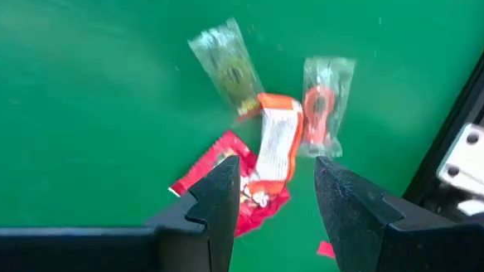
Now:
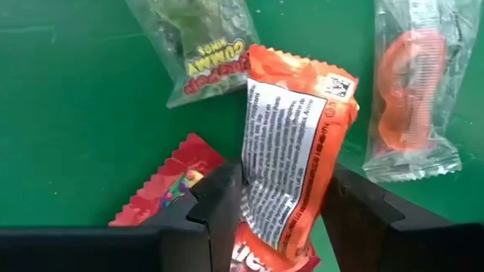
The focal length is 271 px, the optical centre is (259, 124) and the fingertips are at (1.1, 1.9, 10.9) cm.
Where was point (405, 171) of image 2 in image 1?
[316, 153]
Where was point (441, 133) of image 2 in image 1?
[334, 135]
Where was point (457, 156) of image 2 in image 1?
[342, 147]
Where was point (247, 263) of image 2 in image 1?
[254, 199]
